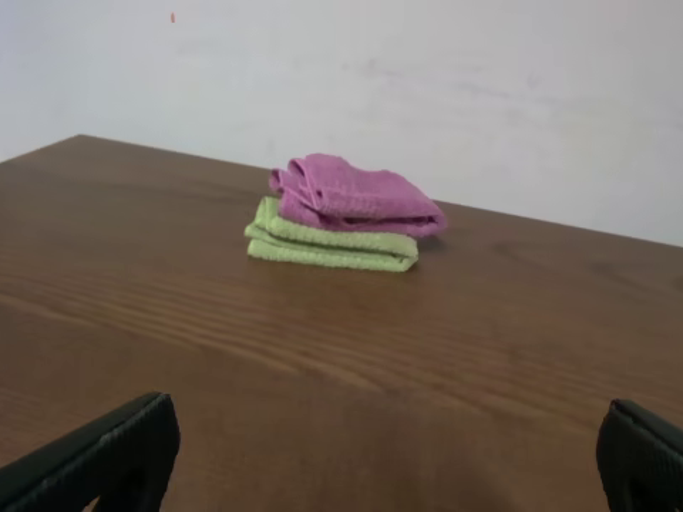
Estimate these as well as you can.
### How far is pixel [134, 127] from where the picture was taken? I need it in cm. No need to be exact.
72 centimetres

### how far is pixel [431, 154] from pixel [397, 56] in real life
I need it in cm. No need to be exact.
13 centimetres

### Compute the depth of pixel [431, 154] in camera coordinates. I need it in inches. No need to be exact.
24 inches

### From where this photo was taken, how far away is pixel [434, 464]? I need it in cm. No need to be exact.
27 centimetres

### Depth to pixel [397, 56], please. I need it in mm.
578 millimetres

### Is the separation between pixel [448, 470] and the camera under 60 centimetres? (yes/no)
yes

